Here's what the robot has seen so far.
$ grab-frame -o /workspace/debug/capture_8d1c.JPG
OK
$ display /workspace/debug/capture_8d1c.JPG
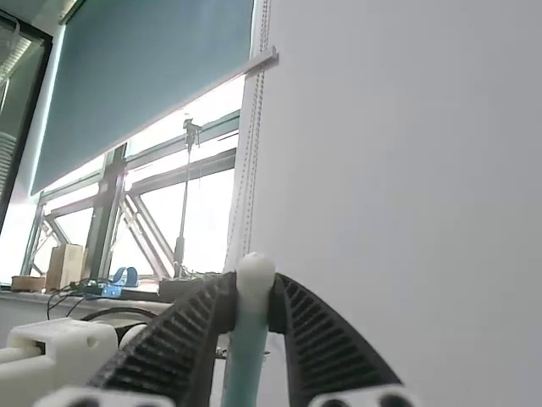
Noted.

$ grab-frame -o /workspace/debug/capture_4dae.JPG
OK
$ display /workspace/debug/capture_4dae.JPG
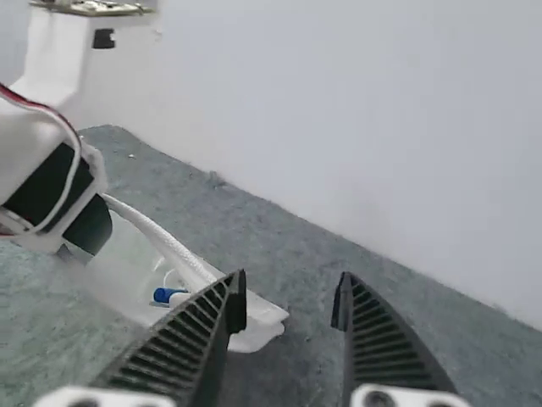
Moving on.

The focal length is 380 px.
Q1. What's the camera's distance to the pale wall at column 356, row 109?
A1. 427 millimeters

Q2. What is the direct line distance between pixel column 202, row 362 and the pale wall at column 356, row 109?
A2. 384 millimeters

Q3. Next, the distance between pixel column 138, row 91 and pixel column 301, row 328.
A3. 464 millimeters

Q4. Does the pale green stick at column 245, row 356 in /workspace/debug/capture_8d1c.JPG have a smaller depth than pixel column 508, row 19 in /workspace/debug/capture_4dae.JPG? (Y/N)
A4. Y

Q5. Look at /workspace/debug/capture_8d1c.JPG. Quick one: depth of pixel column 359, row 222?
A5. 575 millimeters

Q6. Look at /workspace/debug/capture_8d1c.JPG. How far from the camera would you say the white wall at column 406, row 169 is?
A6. 554 millimeters

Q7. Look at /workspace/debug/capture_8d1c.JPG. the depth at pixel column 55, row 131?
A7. 1683 millimeters

